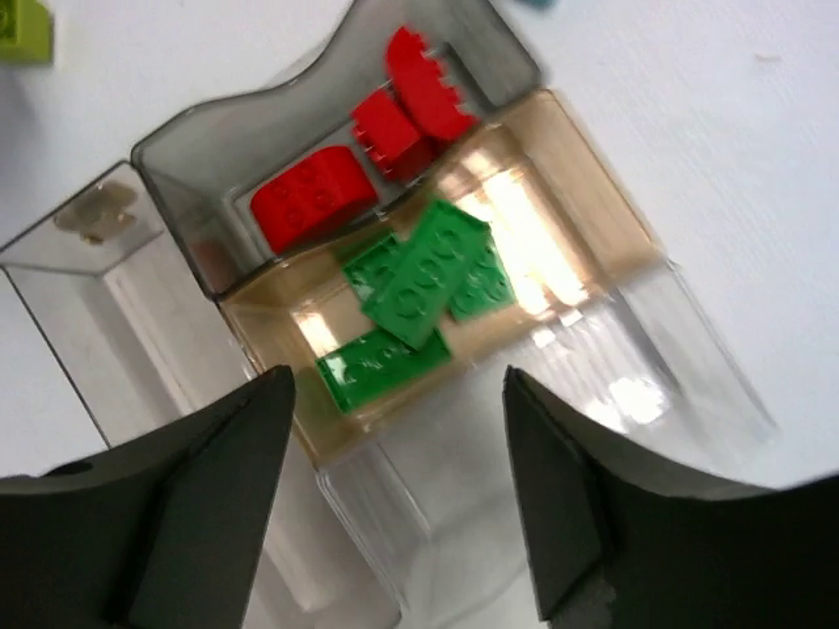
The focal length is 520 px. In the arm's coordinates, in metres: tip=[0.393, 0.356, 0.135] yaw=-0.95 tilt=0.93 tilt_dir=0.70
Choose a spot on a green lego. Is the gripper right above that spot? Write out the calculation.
Green lego: at (374, 363)
Spot straight below the gripper: (427, 364)
Offset right in the image ~ -0.027 m
Offset up in the image ~ 0.000 m
Image right, in the arm's axes = (cos(yaw), sin(yaw)) = (cos(-0.95), sin(-0.95)) = (0.582, -0.813)
Image up, in the arm's axes = (-sin(yaw), cos(yaw)) = (0.813, 0.582)
Move = offset right * image right + offset up * image up = -0.027 * (0.582, -0.813) + 0.000 * (0.813, 0.582) = (-0.016, 0.022) m
New position = tip + move = (0.393, 0.356) + (-0.016, 0.022) = (0.377, 0.378) m
Distance to move = sqrt((-0.016)**2 + 0.022**2) = 0.027 m
Lined up (within 0.02 m)? 0.027 >= 0.02, so no
